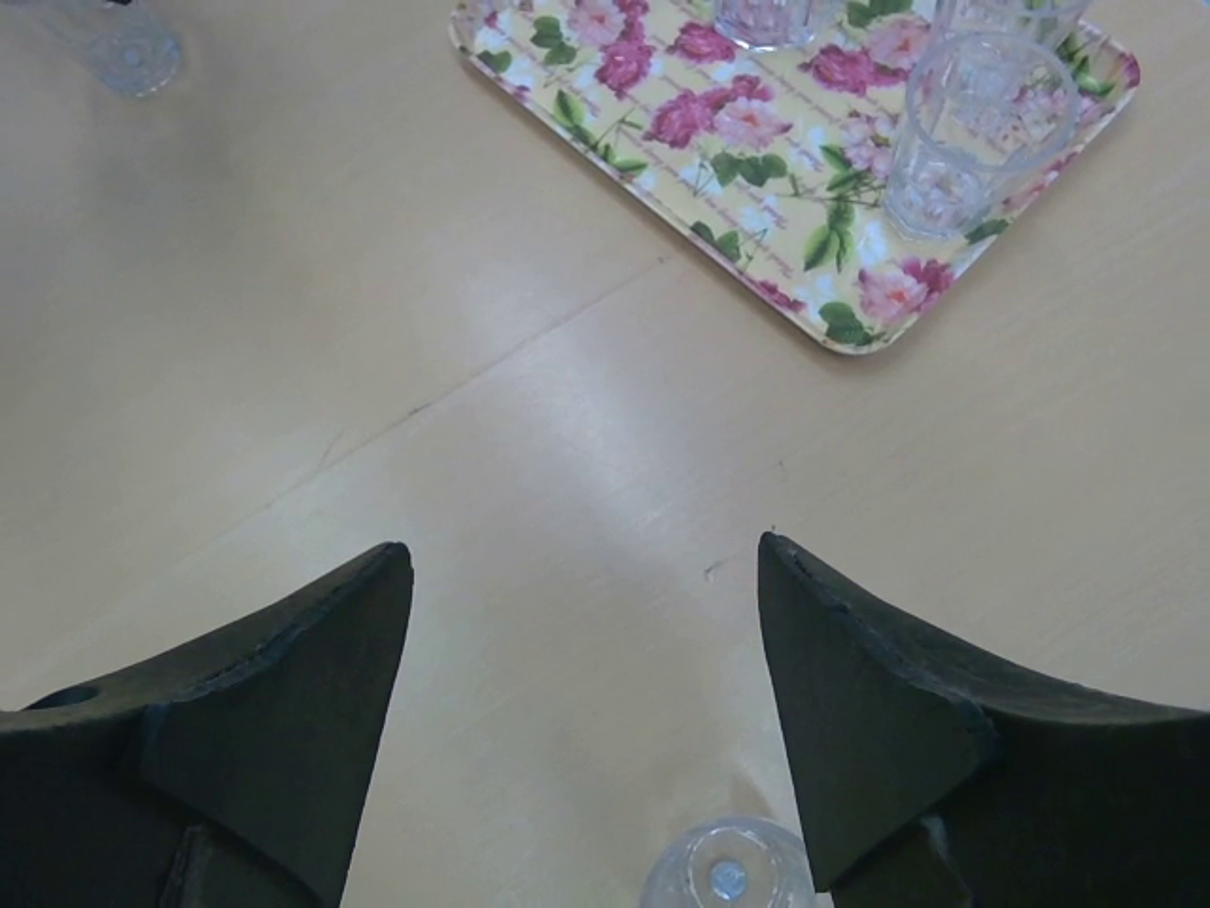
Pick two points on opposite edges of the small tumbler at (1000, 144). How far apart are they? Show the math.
Real size ~ 7.3 cm
Endpoints: (901, 122), (1054, 156)
Apparent size = sqrt((1054 - 901)**2 + (156 - 122)**2) = 157 px
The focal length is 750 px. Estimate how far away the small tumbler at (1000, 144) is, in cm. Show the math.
Depth = focal length * real size / apparent size = 750 * 7.3 / 157 = 34.9 cm
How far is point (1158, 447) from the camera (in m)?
0.32
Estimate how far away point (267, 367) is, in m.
0.37
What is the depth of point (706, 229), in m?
0.36
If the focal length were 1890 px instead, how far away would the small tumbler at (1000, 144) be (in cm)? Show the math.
Depth = focal length * real size / apparent size = 1890 * 7.3 / 157 = 87.9 cm
